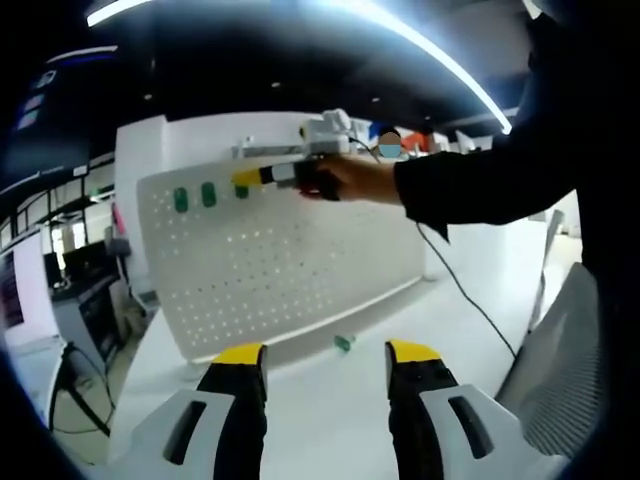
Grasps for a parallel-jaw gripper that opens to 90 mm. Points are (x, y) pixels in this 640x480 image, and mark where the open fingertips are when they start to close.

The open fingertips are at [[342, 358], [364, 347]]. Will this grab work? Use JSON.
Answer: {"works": false, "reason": "misses"}

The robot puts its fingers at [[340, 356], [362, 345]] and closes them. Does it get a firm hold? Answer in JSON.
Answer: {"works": false, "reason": "misses"}

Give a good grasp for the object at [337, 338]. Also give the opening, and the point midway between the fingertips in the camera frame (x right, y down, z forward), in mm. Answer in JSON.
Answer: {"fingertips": [[333, 351], [353, 340]], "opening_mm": 48, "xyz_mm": [39, 191, 367]}

